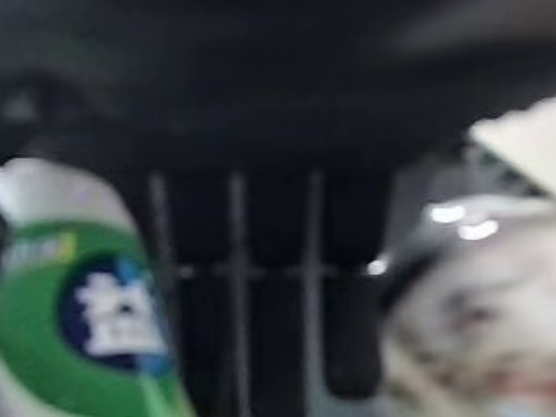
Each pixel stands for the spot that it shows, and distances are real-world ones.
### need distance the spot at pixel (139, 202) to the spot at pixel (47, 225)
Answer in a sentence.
That's roughly 0.024 m.

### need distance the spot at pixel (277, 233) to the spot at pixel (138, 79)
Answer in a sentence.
That's roughly 0.060 m.

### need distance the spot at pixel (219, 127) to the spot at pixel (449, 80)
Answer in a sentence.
That's roughly 0.028 m.

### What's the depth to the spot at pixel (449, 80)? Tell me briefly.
About 0.064 m.

